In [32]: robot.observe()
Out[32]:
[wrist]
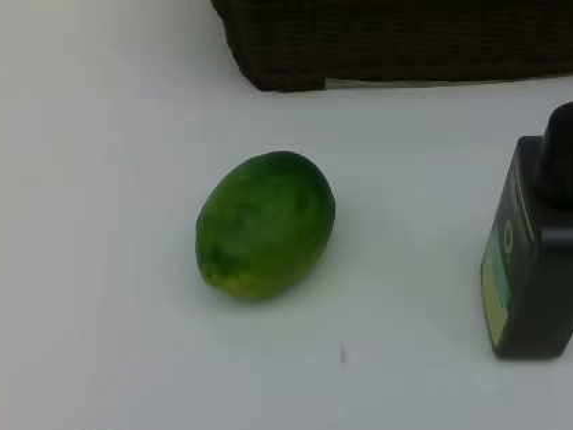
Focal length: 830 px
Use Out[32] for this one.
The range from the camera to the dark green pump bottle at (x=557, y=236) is 33.7 cm.
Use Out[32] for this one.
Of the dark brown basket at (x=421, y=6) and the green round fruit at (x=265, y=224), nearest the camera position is the green round fruit.
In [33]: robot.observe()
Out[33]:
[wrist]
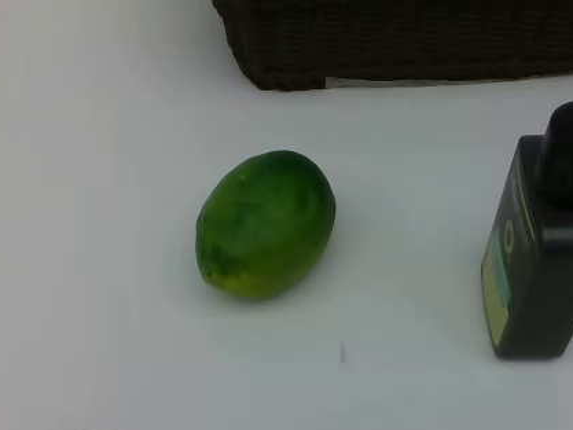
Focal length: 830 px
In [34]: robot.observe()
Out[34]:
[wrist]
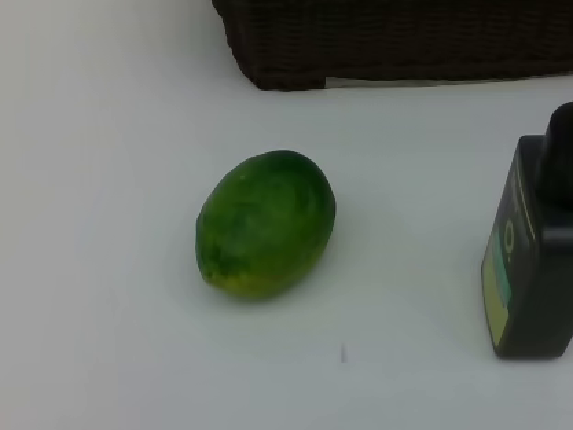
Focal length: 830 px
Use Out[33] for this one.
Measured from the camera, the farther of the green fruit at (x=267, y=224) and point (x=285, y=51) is point (x=285, y=51).
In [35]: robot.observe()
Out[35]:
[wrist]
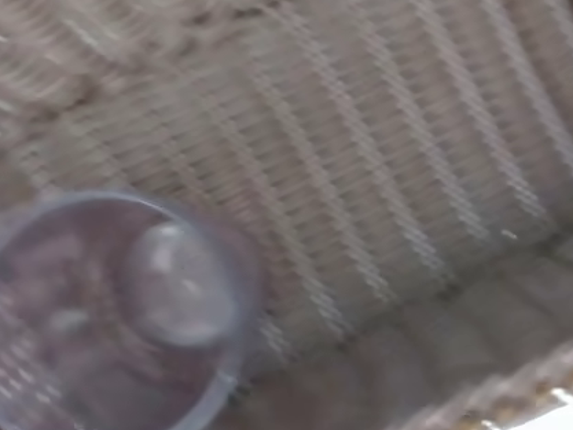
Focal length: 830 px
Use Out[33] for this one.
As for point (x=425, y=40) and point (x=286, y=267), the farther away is point (x=425, y=40).
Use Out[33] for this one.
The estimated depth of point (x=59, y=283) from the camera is 44.8 cm.
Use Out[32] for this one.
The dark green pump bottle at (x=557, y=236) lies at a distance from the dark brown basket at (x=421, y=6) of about 19.0 cm.
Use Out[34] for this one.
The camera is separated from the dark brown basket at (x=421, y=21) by 48.6 cm.
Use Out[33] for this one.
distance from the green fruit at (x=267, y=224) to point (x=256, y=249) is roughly 1.3 cm
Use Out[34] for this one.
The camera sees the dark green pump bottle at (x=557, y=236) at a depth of 33.6 cm.
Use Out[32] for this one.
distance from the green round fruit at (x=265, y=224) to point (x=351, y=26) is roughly 15.3 cm
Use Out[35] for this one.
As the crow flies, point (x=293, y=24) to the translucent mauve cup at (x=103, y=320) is 12.6 cm.
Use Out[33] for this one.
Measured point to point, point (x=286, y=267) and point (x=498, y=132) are 19.3 cm apart.
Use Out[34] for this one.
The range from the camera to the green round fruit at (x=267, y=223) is 39.4 cm.
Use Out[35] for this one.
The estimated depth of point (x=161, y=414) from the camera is 28.4 cm.
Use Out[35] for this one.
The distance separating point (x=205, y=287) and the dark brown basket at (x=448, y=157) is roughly 10.1 cm.
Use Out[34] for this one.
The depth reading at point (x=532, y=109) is 53.4 cm.
